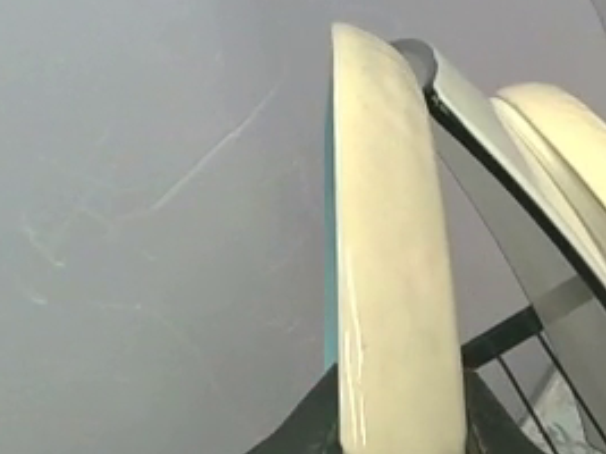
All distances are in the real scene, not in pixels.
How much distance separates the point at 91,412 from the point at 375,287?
0.386 metres

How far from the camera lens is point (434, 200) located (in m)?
0.129

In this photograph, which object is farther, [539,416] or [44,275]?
[539,416]

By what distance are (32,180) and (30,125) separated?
2.5cm

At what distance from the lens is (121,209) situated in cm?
46.6

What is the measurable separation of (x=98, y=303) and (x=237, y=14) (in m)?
0.168

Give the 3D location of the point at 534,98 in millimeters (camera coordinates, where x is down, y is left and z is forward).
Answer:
(-36, -65, 244)

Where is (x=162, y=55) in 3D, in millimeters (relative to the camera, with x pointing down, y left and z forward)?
(-86, 70, 467)

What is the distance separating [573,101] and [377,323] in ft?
0.511

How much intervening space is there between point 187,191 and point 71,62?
0.089 m

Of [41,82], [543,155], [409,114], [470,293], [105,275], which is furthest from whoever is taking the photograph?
[470,293]

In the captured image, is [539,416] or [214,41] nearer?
[214,41]

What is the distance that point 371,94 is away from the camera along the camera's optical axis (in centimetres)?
14.0

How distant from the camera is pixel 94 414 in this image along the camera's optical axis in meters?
0.474

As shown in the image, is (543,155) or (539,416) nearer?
(543,155)

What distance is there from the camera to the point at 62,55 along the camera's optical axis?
0.437 meters

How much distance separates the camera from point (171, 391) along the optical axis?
1.640ft

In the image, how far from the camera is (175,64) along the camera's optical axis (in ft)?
1.550

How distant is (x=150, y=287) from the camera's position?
483mm

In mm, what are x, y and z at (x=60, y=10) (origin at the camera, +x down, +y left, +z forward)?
(-100, 111, 433)

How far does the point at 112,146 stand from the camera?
0.458 meters

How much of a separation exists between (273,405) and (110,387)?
0.359 feet

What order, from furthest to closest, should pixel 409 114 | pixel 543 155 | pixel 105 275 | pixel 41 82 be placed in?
pixel 105 275
pixel 41 82
pixel 543 155
pixel 409 114
